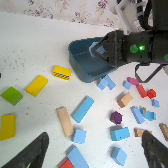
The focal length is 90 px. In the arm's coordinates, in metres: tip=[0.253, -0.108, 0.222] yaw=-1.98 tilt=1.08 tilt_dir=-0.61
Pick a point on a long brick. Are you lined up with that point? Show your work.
Long brick: at (83, 109)
Going straight down, the gripper lands at: (68, 143)
Offset right in the picture ≈ 0.031 m
Offset up in the picture ≈ 0.090 m
Picture right, in the arm's axes = (cos(yaw), sin(yaw)) = (cos(-1.98), sin(-1.98)) = (-0.398, -0.917)
Picture up, in the arm's axes = (-sin(yaw), cos(yaw)) = (0.917, -0.398)
Move = offset right * picture right + offset up * picture up = 0.031 * (-0.398, -0.917) + 0.090 * (0.917, -0.398) = (0.070, -0.064) m
Target = tip + move = (0.253, -0.108) + (0.070, -0.064) = (0.323, -0.172) m
Length of the move = sqrt(0.070^2 + (-0.064)^2) = 0.095 m
Lined up (within 0.02 m)? 0.095 >= 0.02, so no
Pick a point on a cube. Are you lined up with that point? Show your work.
Cube: at (79, 137)
Going straight down, the gripper lands at: (68, 143)
Offset right in the picture ≈ 0.023 m
Offset up in the picture ≈ 0.013 m
Picture right, in the arm's axes = (cos(yaw), sin(yaw)) = (cos(-1.98), sin(-1.98)) = (-0.398, -0.917)
Picture up, in the arm's axes = (-sin(yaw), cos(yaw)) = (0.917, -0.398)
Move = offset right * picture right + offset up * picture up = 0.023 * (-0.398, -0.917) + 0.013 * (0.917, -0.398) = (0.003, -0.026) m
Target = tip + move = (0.253, -0.108) + (0.003, -0.026) = (0.256, -0.134) m
Length of the move = sqrt(0.003^2 + (-0.026)^2) = 0.026 m
Lined up (within 0.02 m)? 0.026 >= 0.02, so no
